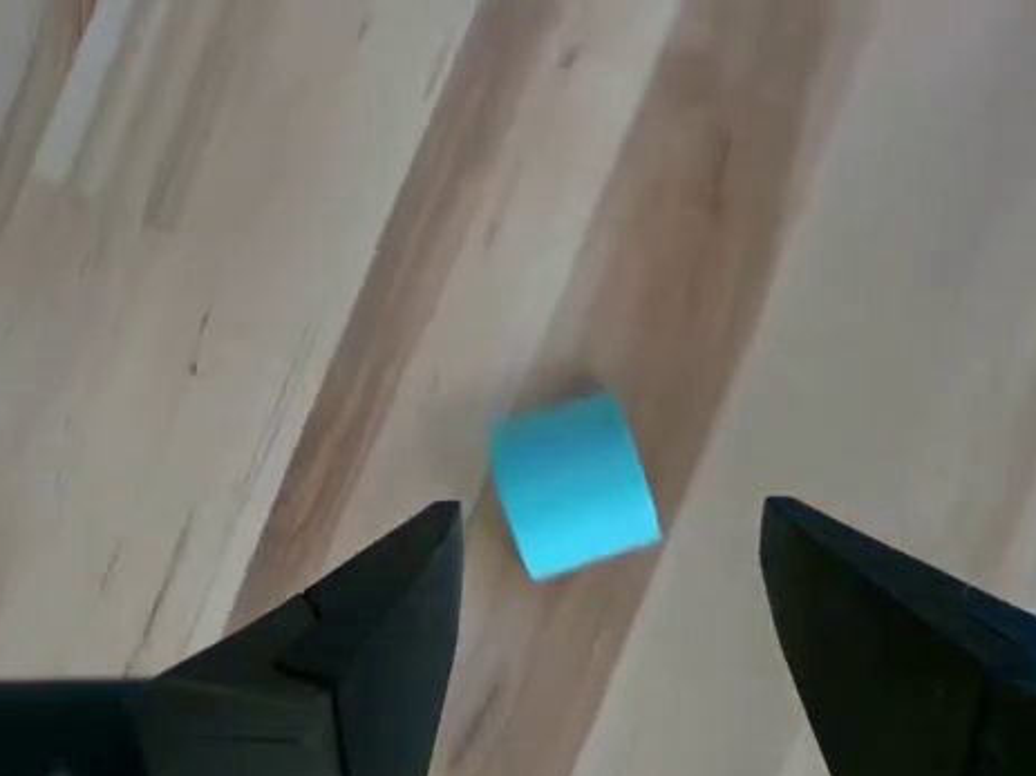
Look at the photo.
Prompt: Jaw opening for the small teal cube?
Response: 0.031 m.

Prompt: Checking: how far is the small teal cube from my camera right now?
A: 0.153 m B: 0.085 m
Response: A

